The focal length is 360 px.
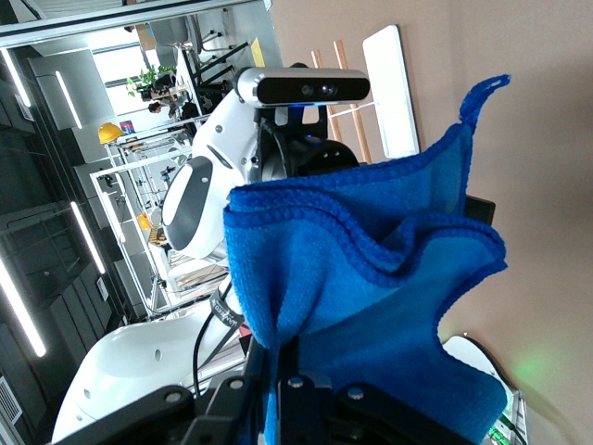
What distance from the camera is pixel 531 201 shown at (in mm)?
484

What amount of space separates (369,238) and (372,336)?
52mm

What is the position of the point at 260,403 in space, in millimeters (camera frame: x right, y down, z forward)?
(-13, 64, 126)

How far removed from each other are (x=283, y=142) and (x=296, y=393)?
0.646ft

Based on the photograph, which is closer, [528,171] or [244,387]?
[244,387]

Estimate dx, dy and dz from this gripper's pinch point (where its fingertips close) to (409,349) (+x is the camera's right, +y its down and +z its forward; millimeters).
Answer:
(63, -1, 4)

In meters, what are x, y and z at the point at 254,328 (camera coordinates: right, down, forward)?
(-0.018, 0.042, 0.142)

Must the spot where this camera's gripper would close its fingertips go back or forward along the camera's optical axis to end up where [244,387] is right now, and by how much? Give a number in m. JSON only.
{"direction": "back", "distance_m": 0.049}

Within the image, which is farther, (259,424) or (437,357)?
(437,357)

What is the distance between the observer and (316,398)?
10.9 centimetres

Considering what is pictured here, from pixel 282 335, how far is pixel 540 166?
458mm

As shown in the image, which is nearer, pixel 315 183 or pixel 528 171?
pixel 315 183

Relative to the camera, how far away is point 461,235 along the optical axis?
0.497 ft

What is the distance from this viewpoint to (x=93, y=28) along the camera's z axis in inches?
43.43

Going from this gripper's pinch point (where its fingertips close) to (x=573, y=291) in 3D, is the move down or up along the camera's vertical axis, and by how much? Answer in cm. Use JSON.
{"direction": "down", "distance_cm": 3.0}

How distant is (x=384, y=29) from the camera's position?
62.1cm

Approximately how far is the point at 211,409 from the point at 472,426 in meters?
0.127

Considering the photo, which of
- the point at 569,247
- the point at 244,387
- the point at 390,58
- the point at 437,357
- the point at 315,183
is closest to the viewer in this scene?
the point at 244,387

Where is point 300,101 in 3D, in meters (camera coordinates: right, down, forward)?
(0.001, -0.089, 0.259)

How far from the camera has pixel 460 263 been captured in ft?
0.533

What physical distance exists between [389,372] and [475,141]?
0.471m

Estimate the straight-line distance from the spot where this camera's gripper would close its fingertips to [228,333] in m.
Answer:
0.312

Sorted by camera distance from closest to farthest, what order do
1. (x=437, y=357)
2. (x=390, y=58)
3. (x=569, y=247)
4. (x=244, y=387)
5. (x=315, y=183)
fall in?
(x=244, y=387), (x=315, y=183), (x=437, y=357), (x=569, y=247), (x=390, y=58)

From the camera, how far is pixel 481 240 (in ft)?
0.506

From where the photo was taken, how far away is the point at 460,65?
512 millimetres

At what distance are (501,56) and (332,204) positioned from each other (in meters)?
0.450

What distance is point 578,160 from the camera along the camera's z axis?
411 mm
